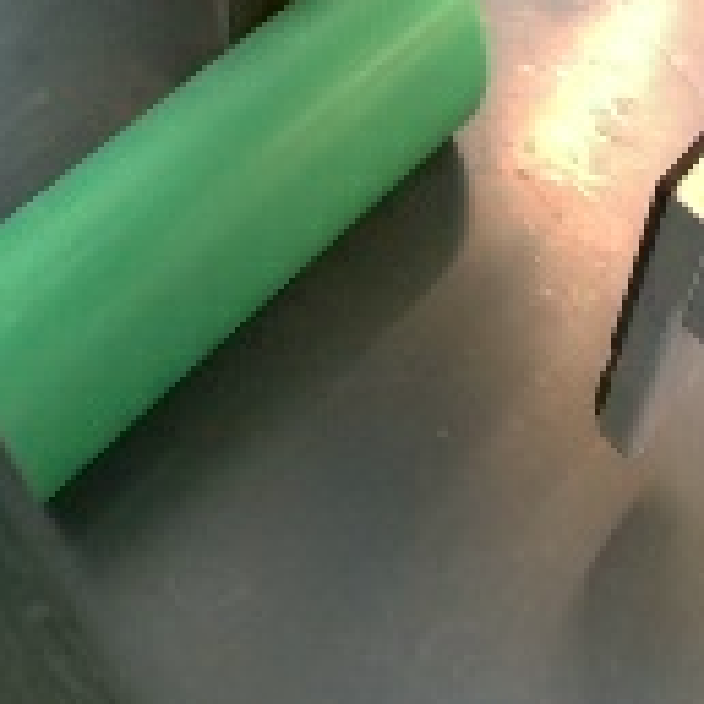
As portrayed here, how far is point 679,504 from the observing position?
13.8 cm

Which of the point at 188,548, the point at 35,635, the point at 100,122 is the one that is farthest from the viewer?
the point at 100,122

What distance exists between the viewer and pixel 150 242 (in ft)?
0.432

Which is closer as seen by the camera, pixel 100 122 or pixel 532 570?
pixel 532 570

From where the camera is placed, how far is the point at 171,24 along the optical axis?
0.170m

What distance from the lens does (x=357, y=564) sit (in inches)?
5.37

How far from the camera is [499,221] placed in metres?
0.168

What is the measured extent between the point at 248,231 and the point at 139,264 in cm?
1.8

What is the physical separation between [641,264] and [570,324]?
3.8cm

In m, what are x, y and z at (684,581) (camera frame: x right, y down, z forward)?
(0.052, 0.027, 0.131)

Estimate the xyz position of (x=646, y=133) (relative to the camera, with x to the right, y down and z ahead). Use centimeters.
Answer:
(6.2, -3.4, 17.7)

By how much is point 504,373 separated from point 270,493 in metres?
0.044

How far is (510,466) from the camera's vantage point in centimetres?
14.3

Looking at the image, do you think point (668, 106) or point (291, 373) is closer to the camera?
point (291, 373)

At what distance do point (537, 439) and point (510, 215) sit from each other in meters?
0.039

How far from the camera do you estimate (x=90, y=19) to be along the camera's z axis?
0.535 feet

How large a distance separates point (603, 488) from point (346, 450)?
0.141ft

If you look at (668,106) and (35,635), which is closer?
(35,635)

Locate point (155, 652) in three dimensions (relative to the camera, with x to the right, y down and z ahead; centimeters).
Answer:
(-3.0, 3.5, 13.2)

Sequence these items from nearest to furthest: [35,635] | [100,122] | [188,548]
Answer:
[35,635] < [188,548] < [100,122]

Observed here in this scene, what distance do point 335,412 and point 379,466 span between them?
0.038ft

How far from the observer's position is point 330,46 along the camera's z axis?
5.84 inches

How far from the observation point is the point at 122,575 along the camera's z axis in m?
0.138
